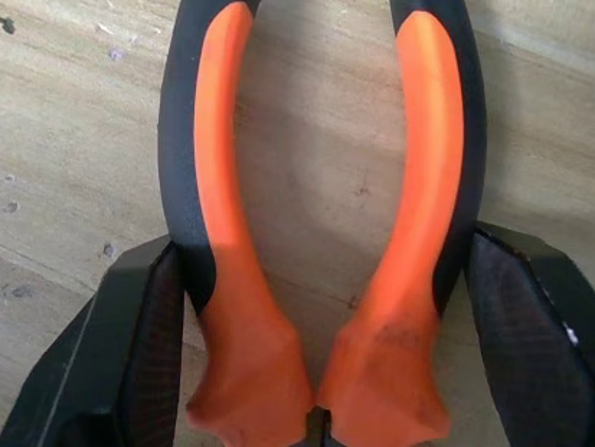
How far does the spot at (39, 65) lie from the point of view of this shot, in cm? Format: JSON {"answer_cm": 11.4}
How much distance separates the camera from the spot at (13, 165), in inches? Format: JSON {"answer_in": 4.3}
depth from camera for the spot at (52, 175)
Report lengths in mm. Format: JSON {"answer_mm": 110}
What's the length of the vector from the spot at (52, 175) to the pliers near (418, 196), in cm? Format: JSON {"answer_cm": 7.1}
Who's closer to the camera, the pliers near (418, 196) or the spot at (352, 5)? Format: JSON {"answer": "pliers near (418, 196)"}
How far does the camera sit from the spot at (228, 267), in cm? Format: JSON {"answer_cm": 8.8}
